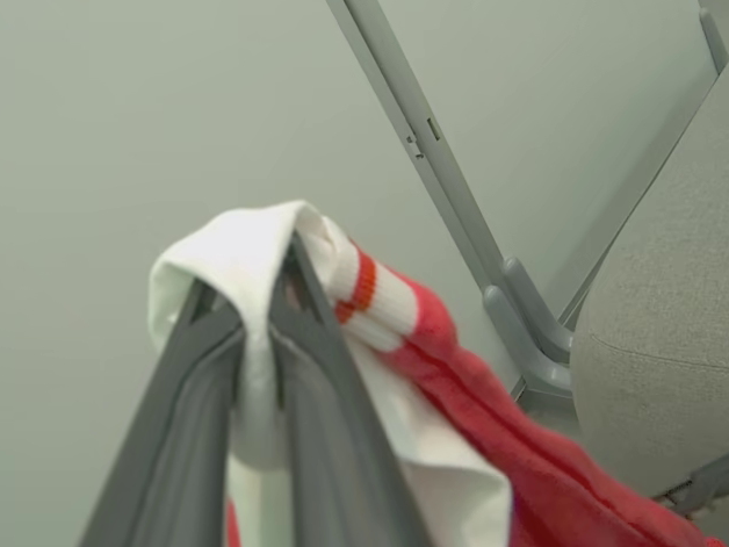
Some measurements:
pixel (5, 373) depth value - 45.7 centimetres.
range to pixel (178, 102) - 55.2 centimetres.
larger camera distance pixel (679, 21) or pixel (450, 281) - Pixel (679, 21).
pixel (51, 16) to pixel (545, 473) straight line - 53.0 centimetres.
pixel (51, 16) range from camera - 45.1 centimetres.
